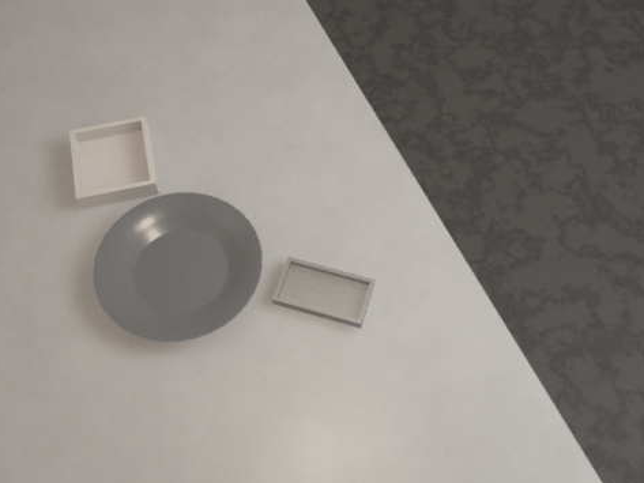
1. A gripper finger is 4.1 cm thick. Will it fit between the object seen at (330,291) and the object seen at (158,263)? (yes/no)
No.
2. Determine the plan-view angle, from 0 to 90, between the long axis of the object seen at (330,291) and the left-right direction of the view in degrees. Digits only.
17
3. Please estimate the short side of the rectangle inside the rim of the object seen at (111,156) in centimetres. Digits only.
8.6
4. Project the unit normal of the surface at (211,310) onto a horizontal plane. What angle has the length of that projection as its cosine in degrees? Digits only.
66
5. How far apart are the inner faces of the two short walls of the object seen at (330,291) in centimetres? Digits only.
9.6
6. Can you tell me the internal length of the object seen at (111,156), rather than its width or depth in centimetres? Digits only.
9.6
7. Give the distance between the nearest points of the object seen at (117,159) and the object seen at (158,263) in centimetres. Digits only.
1.9
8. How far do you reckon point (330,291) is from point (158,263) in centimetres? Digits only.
20.8
